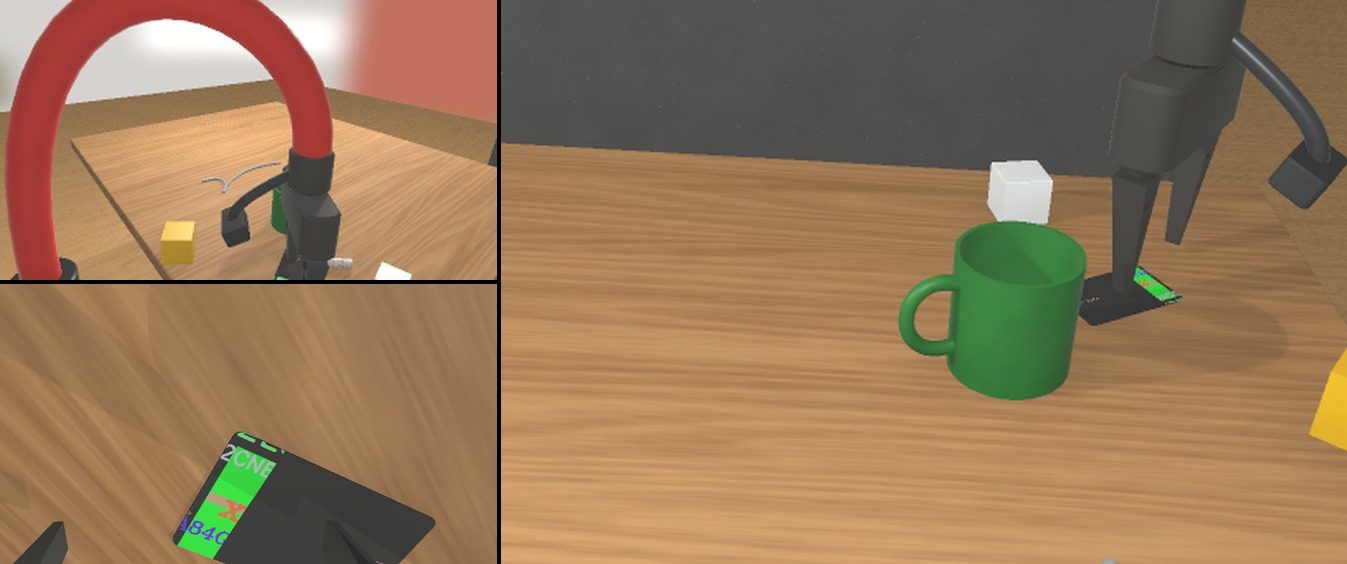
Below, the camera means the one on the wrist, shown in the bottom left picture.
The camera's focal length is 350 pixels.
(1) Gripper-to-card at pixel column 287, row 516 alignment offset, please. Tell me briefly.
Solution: Just 0.034 m right and 0.002 m up.
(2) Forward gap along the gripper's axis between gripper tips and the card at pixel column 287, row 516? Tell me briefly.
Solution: The card at pixel column 287, row 516: 0.007 m.
